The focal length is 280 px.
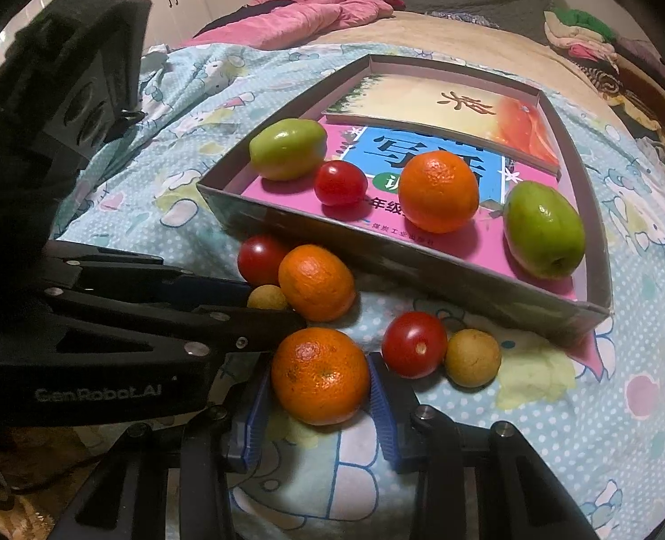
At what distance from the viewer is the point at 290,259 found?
4.73 inches

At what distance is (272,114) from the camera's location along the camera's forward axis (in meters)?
0.186

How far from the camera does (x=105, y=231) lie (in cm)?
19.3

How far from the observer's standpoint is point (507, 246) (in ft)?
0.410

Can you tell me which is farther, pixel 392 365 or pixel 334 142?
pixel 334 142

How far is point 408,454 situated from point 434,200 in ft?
0.321

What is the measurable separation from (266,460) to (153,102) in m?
0.447

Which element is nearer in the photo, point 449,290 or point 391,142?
point 449,290

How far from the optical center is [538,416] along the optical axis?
0.270 ft

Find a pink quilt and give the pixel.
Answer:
[298, 13]

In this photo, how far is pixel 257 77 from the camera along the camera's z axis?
0.342 meters

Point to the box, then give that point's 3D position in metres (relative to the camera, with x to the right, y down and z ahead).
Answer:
(415, 262), at (0.033, -0.003, 0.106)

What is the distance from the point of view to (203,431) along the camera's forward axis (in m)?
0.061

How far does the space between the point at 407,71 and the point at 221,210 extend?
0.286m

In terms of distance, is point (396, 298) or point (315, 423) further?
point (396, 298)

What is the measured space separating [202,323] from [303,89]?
0.299m

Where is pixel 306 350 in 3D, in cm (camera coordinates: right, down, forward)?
(-1.0, 3.0, 9.8)

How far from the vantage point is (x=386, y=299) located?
125mm

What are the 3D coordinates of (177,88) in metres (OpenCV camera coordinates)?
(-0.232, -0.286, 0.304)
